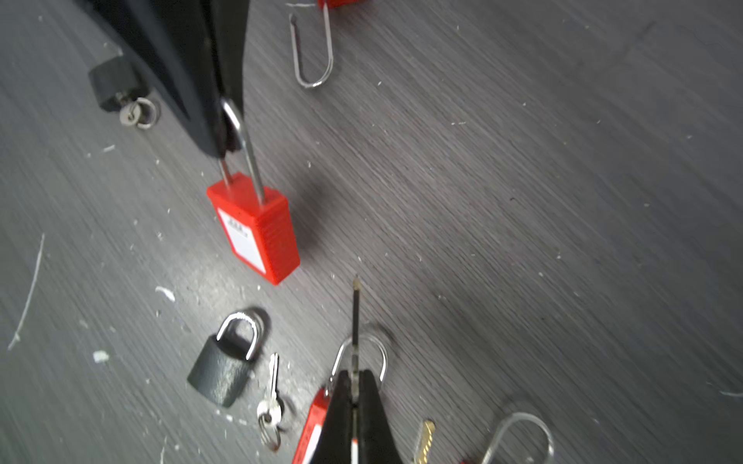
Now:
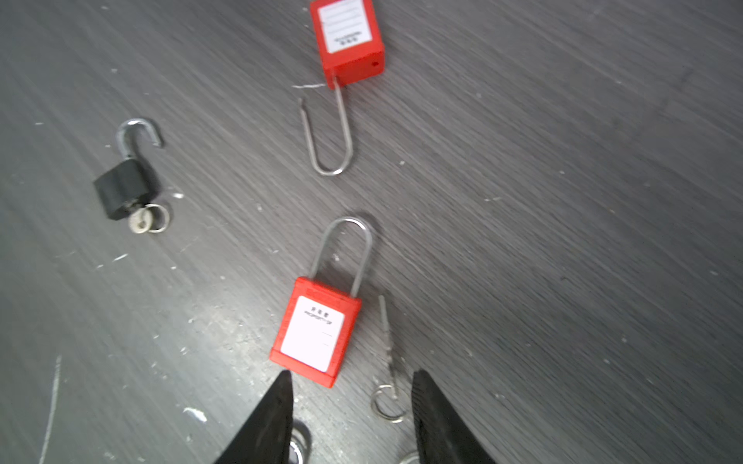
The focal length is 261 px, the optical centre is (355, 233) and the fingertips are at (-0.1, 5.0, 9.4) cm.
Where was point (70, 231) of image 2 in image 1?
[62, 119]
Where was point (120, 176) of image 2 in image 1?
[113, 70]
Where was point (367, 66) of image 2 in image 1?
out of view
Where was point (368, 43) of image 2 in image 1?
out of view
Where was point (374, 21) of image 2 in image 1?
out of view
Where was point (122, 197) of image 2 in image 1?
[115, 88]
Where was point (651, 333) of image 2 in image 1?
[583, 253]
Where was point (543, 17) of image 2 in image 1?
out of view
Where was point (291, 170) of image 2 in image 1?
[275, 81]
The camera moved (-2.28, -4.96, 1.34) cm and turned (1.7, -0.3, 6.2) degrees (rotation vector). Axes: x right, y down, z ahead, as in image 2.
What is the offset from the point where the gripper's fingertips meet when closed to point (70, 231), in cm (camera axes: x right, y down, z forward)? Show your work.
In image 1: (62, 119)
Lens distortion: small, but non-square pixels can throw off triangulation
Depth by eye ≈ 19.2 cm
Right of the camera = (x − centre x) × depth ÷ focal length = (70 − 355) × 19.2 ÷ 261 = -21.0 cm
Down from the camera = (y − centre y) × depth ÷ focal length = (231 − 233) × 19.2 ÷ 261 = -0.1 cm
From the fingertips = (right, down, depth) − fingertips = (-21.0, -0.1, 19.2) − (-0.1, 5.0, 9.4) = (-20.9, -5.1, 9.8) cm
Would closing now pinch that exact spot? no
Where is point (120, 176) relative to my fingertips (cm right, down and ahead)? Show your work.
In image 1: (113, 70)
Lens distortion: small, but non-square pixels can throw off triangulation
Depth by eye ≈ 17.9 cm
Right of the camera ≈ -16.1 cm
Down from the camera ≈ -3.7 cm
From the fingertips = (right, down, depth) − fingertips = (-16.1, -3.7, 17.9) − (-0.1, 5.0, 9.4) = (-16.0, -8.7, 8.5) cm
Would closing now pinch that exact spot? no
